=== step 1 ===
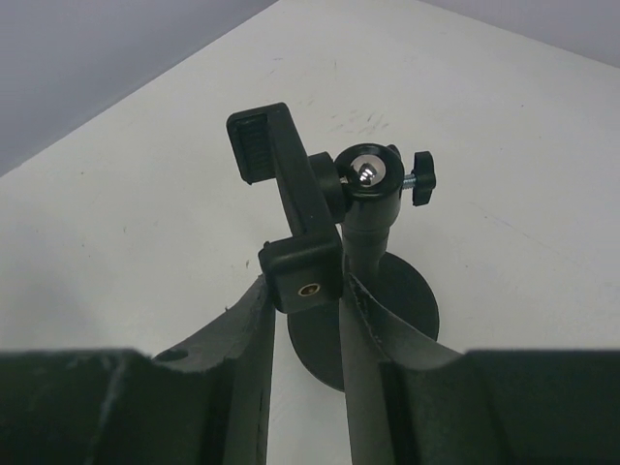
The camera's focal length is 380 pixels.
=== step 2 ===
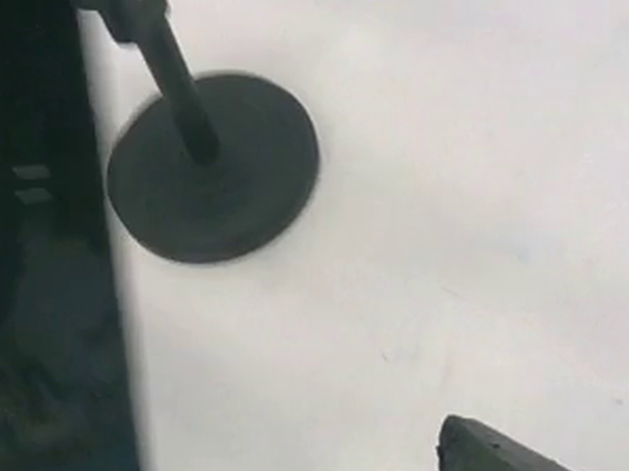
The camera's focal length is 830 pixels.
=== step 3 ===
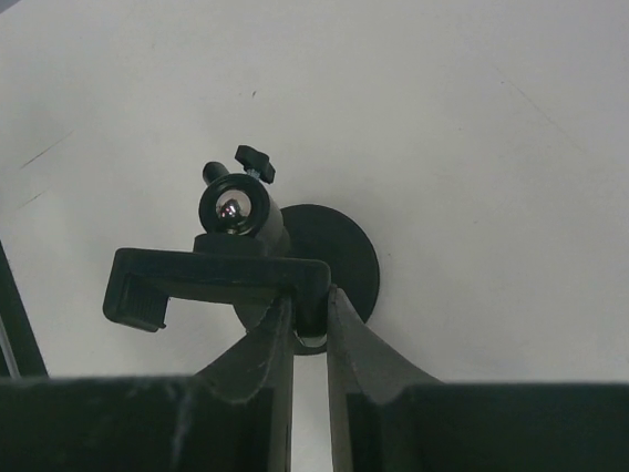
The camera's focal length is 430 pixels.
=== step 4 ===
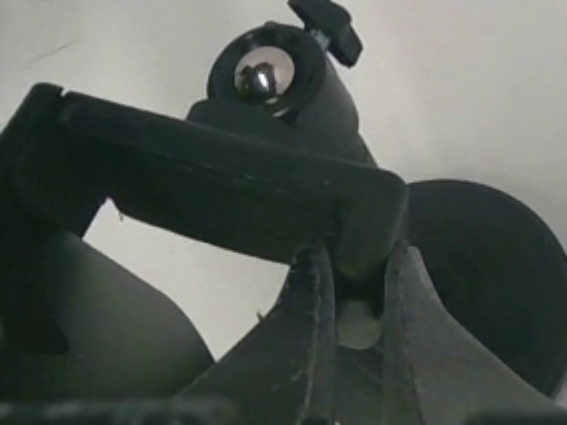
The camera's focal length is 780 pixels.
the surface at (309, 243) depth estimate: 14.6 cm
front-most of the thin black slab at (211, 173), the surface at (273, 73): the thin black slab at (211, 173)
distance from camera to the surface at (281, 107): 16.8 cm
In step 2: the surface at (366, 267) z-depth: 40.0 cm
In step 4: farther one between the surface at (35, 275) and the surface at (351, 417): the surface at (351, 417)
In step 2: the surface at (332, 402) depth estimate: 36.9 cm
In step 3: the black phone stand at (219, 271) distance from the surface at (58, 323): 29.2 cm
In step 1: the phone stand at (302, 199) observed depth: 11.8 cm
